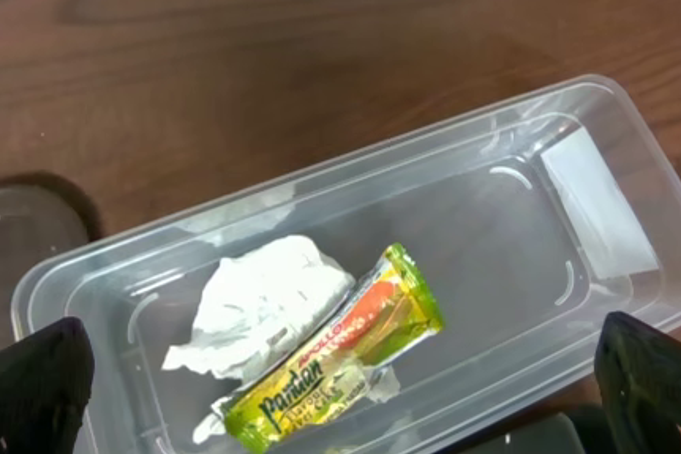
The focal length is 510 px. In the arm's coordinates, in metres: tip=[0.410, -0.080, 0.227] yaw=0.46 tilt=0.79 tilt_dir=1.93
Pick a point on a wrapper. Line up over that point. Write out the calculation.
Wrapper: at (338, 351)
Spot straight below the gripper: (298, 362)
Error right in the picture ≈ 0.022 m
Error up in the picture ≈ 0.006 m
Picture right, in the arm's axes = (cos(yaw), sin(yaw)) = (cos(0.46), sin(0.46)) = (0.896, 0.444)
Picture up, in the arm's axes = (-sin(yaw), cos(yaw)) = (-0.444, 0.896)
Move = error right × picture right + error up × picture up = 0.022 × (0.896, 0.444) + 0.006 × (-0.444, 0.896) = (0.017, 0.015) m
Goal = tip + move = (0.410, -0.080) + (0.017, 0.015) = (0.427, -0.065) m
Distance to move = √(0.017² + 0.015²) = 0.023 m
Lined up to begin with (within 0.02 m)? 0.023 ≥ 0.02, so no
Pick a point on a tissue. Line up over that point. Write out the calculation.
Tissue: at (261, 306)
Spot straight below the gripper: (298, 362)
Error right in the picture ≈ -0.022 m
Error up in the picture ≈ 0.030 m
Picture right, in the arm's axes = (cos(yaw), sin(yaw)) = (cos(0.46), sin(0.46)) = (0.896, 0.444)
Picture up, in the arm's axes = (-sin(yaw), cos(yaw)) = (-0.444, 0.896)
Move = error right × picture right + error up × picture up = -0.022 × (0.896, 0.444) + 0.030 × (-0.444, 0.896) = (-0.033, 0.017) m
Goal = tip + move = (0.410, -0.080) + (-0.033, 0.017) = (0.377, -0.063) m
Distance to move = √((-0.033)² + 0.017²) = 0.037 m
Lined up to begin with (within 0.02 m)? 0.037 ≥ 0.02, so no
